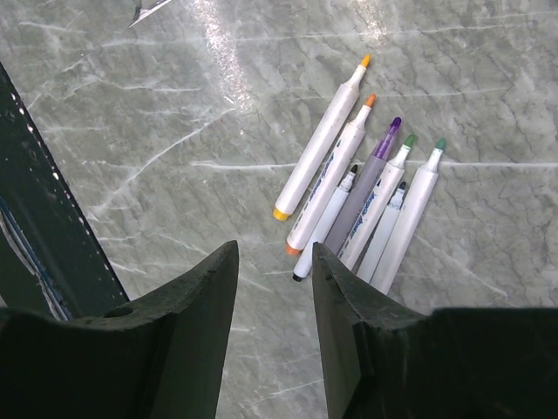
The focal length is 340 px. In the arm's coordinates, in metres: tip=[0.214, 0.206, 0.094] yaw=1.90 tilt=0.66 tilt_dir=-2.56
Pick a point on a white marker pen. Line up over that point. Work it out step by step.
White marker pen: at (343, 100)
Going straight down, the gripper lands at: (301, 208)
Gap right in the picture: about 0.025 m
Gap up in the picture: about 0.067 m
Picture right, in the arm's axes = (cos(yaw), sin(yaw)) = (cos(1.90), sin(1.90)) = (-0.323, 0.946)
Picture up, in the arm's axes = (-sin(yaw), cos(yaw)) = (-0.946, -0.323)
Move = gap right * picture right + gap up * picture up = 0.025 * (-0.323, 0.946) + 0.067 * (-0.946, -0.323) = (-0.071, 0.002) m
Goal = tip + move = (0.214, 0.206) + (-0.071, 0.002) = (0.143, 0.208) m
Distance to move = sqrt((-0.071)^2 + 0.002^2) = 0.071 m
Lined up to begin with (within 0.02 m)? 0.071 >= 0.02, so no
